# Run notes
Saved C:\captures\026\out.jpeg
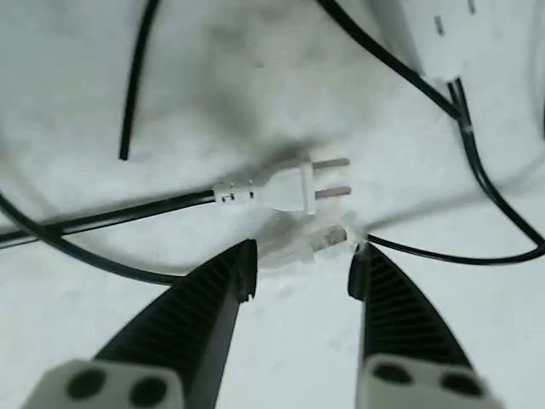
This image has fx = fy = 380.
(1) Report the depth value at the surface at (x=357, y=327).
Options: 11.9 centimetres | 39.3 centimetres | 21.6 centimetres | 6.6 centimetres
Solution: 21.6 centimetres
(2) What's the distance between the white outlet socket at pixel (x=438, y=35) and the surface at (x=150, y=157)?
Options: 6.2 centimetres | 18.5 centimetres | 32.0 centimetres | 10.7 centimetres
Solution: 10.7 centimetres
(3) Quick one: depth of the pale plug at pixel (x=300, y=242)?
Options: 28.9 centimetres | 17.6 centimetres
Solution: 17.6 centimetres
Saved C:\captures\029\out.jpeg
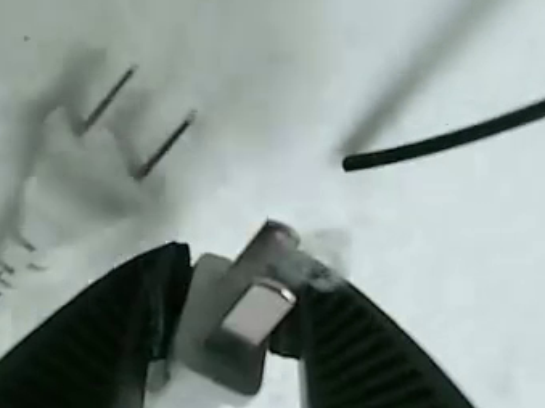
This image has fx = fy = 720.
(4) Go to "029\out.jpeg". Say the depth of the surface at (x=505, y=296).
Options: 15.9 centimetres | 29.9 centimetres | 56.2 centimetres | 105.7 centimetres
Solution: 15.9 centimetres
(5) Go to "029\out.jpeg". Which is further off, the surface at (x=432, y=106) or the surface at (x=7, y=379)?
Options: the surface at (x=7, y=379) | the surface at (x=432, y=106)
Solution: the surface at (x=432, y=106)
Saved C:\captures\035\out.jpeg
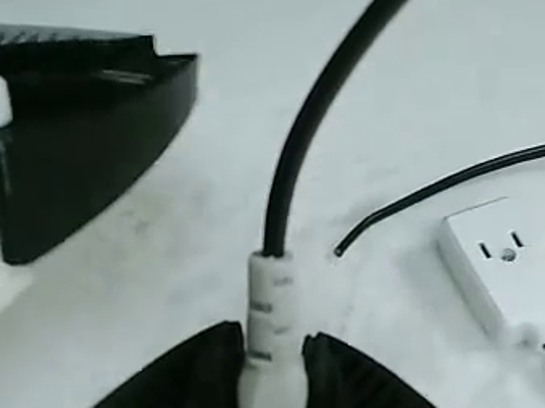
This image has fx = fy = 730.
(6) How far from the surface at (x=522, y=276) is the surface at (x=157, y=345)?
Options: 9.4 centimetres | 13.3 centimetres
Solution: 13.3 centimetres
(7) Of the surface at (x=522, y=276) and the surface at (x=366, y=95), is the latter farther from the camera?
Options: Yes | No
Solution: Yes
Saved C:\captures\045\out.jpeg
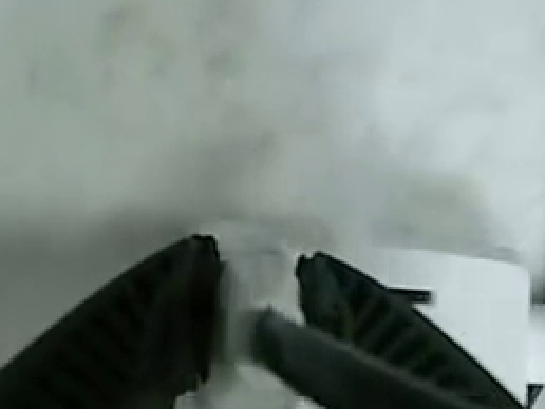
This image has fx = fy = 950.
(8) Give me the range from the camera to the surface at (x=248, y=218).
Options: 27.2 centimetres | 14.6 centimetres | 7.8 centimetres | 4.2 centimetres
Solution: 14.6 centimetres
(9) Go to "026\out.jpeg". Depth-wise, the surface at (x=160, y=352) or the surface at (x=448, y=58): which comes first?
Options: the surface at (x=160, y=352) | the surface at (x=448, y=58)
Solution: the surface at (x=160, y=352)
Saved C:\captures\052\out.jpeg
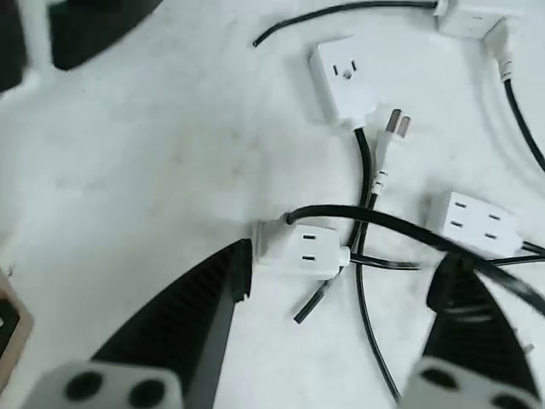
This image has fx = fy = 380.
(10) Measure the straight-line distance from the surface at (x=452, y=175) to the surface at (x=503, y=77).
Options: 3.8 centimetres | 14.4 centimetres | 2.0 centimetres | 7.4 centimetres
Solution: 7.4 centimetres
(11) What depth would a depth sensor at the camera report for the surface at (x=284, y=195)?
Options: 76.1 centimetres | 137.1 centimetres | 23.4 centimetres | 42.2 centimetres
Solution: 23.4 centimetres
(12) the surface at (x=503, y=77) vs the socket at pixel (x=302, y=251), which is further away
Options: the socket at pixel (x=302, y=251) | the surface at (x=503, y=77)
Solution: the surface at (x=503, y=77)
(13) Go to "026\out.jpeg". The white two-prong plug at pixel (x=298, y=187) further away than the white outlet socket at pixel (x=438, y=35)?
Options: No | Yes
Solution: Yes
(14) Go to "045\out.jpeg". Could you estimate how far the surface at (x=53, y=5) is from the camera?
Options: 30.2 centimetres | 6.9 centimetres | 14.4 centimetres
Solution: 14.4 centimetres
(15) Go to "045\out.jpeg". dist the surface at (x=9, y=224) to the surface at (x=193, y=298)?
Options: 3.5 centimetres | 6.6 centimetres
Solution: 3.5 centimetres
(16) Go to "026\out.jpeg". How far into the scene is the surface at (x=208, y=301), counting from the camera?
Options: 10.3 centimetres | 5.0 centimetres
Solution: 10.3 centimetres
